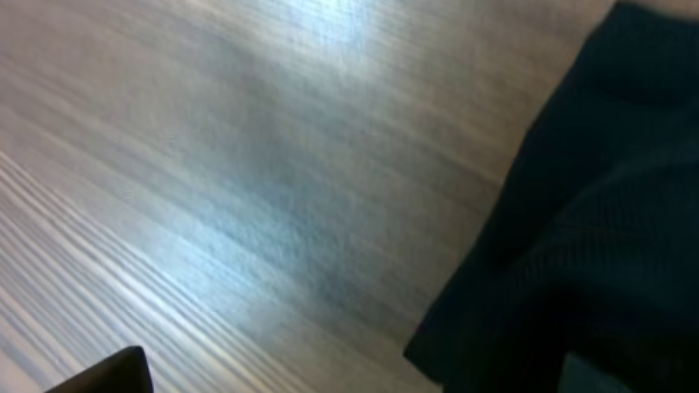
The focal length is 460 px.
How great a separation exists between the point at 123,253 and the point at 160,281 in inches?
1.07

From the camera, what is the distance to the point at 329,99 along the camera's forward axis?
0.185 m

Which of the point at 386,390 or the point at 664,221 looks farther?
the point at 386,390

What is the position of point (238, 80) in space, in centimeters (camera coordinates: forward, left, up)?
(20.1, 4.8, 5.1)

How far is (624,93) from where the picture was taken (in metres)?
0.141

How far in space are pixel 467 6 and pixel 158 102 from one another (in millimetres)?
148

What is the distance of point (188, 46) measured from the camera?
0.210 m

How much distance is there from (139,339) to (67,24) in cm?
16.8

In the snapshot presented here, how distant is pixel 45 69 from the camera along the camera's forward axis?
24.7 centimetres

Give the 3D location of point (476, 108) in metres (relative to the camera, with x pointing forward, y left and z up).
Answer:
(0.163, -0.046, 0.032)

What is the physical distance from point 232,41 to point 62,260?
0.165 meters

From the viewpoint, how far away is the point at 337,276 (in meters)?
0.192

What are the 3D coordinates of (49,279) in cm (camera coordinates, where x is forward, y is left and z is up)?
(26.7, 17.4, -4.8)

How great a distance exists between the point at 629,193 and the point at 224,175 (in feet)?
0.529

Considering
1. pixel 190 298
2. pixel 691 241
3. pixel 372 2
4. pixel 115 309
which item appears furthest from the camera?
pixel 115 309

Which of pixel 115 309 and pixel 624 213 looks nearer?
pixel 624 213

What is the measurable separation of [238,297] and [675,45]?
0.195 m

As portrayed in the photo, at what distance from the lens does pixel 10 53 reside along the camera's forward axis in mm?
257

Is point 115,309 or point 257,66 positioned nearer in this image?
point 257,66

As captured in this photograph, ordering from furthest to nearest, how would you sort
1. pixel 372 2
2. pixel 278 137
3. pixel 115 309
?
pixel 115 309 → pixel 278 137 → pixel 372 2

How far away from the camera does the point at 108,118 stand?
0.768ft

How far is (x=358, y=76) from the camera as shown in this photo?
0.588 ft

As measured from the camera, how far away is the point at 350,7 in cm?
17.7
